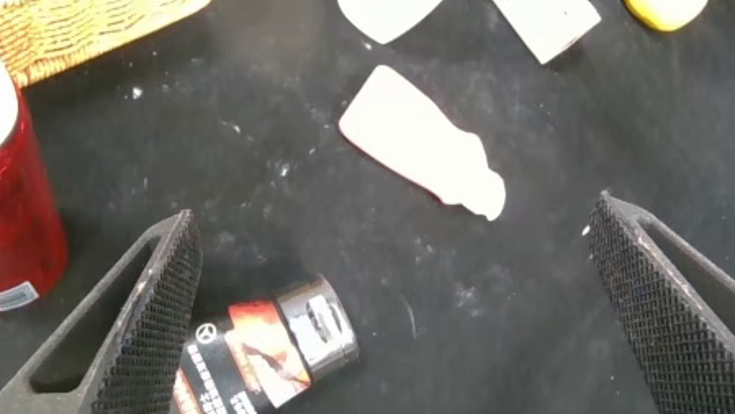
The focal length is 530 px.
Q1. Distance of the black tube at column 254, row 362 from the lens (metres)?
A1. 0.231 m.

Q2. Distance between the black tube at column 254, row 362 and the spot at column 725, row 342 please
Measure in metres.
A2. 0.191 m.

Q3. Which has the lower depth value, the spot at column 725, row 342 or the spot at column 342, row 382?
A3. The spot at column 725, row 342.

Q4. The spot at column 555, row 311 is how far from the camera (metres)?
A4. 0.356 m.

Q5. What is the depth value of the spot at column 71, row 128 (metres)?
A5. 0.272 m.

